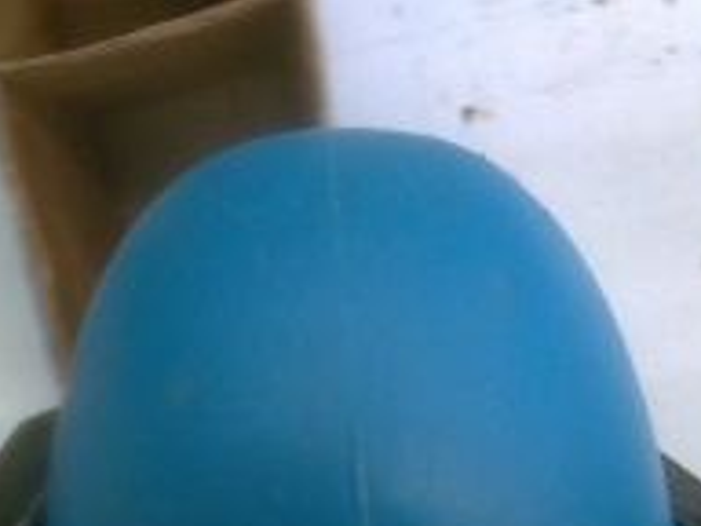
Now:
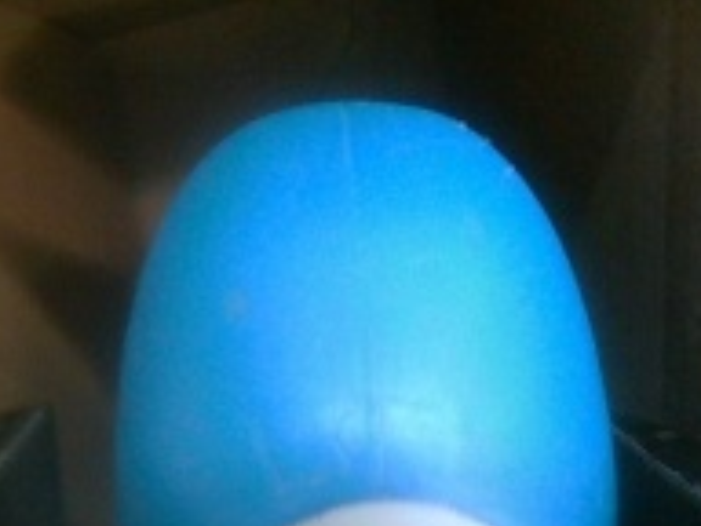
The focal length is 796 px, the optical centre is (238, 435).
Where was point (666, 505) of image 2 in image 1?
on the gripper
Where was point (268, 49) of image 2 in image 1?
[190, 120]
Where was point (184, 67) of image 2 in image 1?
[143, 131]
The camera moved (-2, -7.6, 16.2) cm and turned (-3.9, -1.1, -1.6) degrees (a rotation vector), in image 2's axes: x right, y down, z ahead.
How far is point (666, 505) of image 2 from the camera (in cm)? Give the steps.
Match in image 1: it moves with the camera, so can't triangulate
Depth ≈ 7.6 cm
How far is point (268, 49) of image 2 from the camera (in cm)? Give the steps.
Match in image 1: (190, 120)
Lens distortion: small
Corrected for the turn = (190, 120) rotated by (3.9, 1.1, 1.6) degrees = (214, 55)
Shift in x = 214 − 268 = -54 px
Pixels from centre = 214 − 238 = -24 px
Depth = (focal length × move right − pixels from centre × move ahead) / shift = (796 × (-2) − (-24) × 16.2) / (-54) = (-1592 − (-388.8)) / (-54) = -1203.2 / (-54) = 22.3 cm
